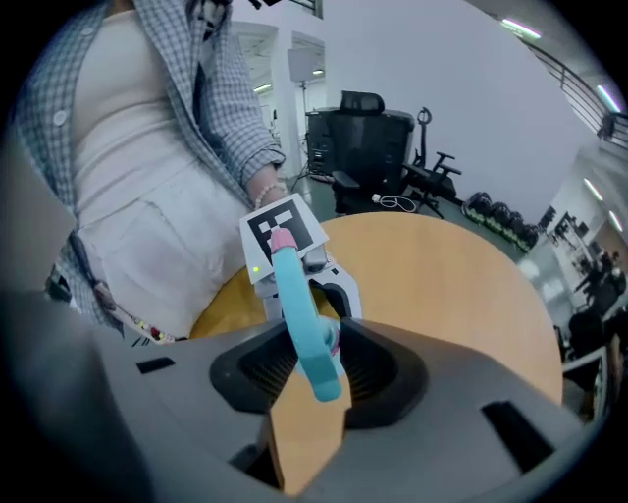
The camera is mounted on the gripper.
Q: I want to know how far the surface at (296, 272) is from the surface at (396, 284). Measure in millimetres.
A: roughly 268 millimetres
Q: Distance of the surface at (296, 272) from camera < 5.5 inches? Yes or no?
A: Yes
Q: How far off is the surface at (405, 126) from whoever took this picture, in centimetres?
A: The depth is 125.3 centimetres.
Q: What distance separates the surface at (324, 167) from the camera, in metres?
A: 2.436 metres from the camera.
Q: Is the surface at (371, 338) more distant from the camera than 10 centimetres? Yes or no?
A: No
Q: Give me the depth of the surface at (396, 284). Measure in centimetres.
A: 28.0 centimetres from the camera.
